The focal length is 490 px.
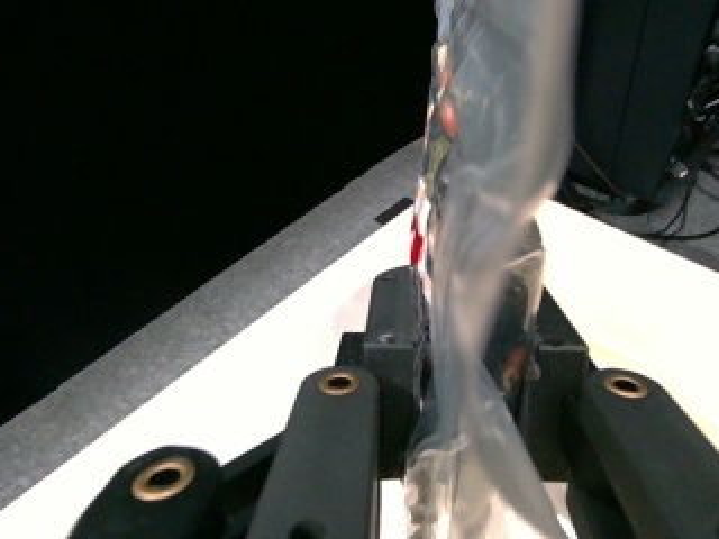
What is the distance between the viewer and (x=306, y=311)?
0.25 m

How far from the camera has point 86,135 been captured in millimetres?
740

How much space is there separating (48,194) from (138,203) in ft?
0.42

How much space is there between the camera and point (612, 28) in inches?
39.48

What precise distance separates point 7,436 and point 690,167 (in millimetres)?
1587

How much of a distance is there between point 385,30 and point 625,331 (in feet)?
3.06

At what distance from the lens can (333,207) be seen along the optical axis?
1.17 metres

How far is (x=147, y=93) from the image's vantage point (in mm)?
771

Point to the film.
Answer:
[490,133]

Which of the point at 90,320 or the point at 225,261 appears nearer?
the point at 90,320

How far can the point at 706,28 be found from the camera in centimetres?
87.6

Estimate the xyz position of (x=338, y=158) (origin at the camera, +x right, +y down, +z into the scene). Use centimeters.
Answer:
(-4.6, -25.1, 111.1)

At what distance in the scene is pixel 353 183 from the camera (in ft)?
4.00

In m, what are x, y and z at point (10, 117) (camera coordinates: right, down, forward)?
(-0.449, -0.196, 0.670)

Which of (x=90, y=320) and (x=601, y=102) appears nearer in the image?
(x=90, y=320)

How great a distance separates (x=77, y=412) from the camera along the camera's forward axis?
2.958 feet

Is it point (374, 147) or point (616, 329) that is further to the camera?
point (374, 147)
